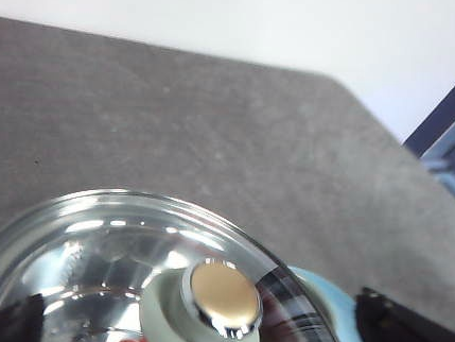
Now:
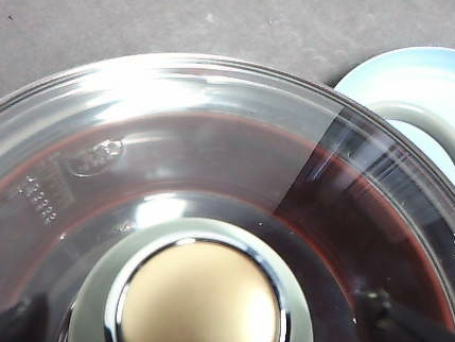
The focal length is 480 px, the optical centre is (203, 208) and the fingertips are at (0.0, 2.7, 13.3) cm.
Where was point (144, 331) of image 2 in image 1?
[202, 290]
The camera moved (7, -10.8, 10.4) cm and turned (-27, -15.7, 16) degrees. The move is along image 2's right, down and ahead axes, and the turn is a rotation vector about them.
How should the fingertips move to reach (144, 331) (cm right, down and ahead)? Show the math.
In image 1: (202, 290)
Lens distortion: small
Without the rotation = (202, 290) rotated by (27, 15.7, -16) degrees = (331, 35)
Disparity in y = 35 − 331 = -296 px
Pixels from centre = 35 − 208 = -173 px
Depth = (focal length × move down − pixels from centre × move ahead) / disparity = (480 × (-10.8) − (-173) × 10.4) / (-296) = (-5184 − (-1799.2)) / (-296) = -3384.8 / (-296) = 11.4 cm
Right of the camera = (x − centre x) × depth / focal length = (144 − 203) × 11.4 / 480 = -1.4 cm
Down from the camera = (y − centre y) × depth / focal length = (331 − 208) × 11.4 / 480 = 2.9 cm
From the fingertips = (right, down, depth) − fingertips = (-1.4, 2.9, 11.4) − (0.0, 2.7, 13.3) = (-1.4, 0.2, -1.9) cm
If I closed now, would that point be between the fingertips? yes
